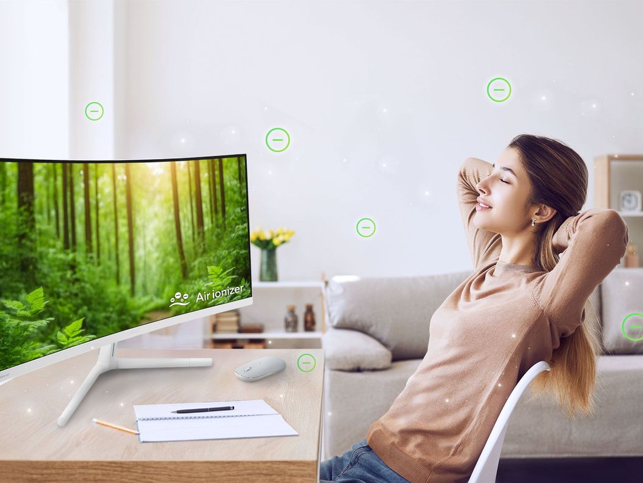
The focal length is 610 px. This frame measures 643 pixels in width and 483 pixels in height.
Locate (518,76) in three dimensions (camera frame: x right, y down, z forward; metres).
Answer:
(1.18, -0.99, 3.67)

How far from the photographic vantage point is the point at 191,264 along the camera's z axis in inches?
48.7

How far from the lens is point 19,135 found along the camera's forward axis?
2.62m

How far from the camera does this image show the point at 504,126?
3.70m

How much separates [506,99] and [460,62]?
0.37 meters

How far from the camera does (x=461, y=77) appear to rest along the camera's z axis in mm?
3687

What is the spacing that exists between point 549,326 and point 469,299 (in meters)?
0.19

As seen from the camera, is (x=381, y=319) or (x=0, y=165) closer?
(x=0, y=165)

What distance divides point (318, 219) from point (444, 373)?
266 centimetres

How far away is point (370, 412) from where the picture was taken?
2.39 meters

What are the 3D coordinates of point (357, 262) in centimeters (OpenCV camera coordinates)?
(22, 13, 375)

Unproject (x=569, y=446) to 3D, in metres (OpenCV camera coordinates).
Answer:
(0.97, 0.80, 2.41)

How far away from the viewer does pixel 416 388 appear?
1.15m

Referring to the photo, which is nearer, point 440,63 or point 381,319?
point 381,319

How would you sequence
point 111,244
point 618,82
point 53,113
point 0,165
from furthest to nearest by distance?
point 618,82, point 53,113, point 111,244, point 0,165

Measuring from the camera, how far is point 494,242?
1274 mm

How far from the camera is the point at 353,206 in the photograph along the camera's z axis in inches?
146

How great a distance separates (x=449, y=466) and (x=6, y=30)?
2.50 metres

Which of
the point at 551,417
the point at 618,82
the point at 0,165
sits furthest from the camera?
the point at 618,82

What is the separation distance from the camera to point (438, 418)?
1.11 metres

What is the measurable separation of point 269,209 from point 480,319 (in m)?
2.74

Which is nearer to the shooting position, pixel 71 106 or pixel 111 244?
pixel 111 244

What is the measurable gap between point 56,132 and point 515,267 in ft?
8.83
